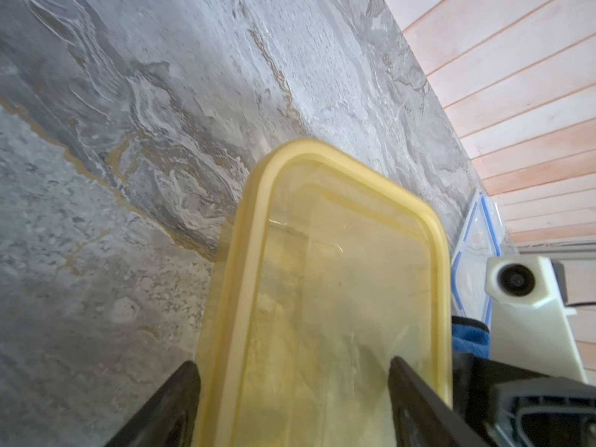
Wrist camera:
depth of the spot at (168, 38)
Give it in centimetres.
13.2 centimeters
So how far away from us is the spot at (32, 27) in this picture in centimetres?
9.8 centimeters
Work out how much farther the spot at (167, 294) lies from the camera than the spot at (61, 254) does. Give it in centimetres.
2.2 centimeters
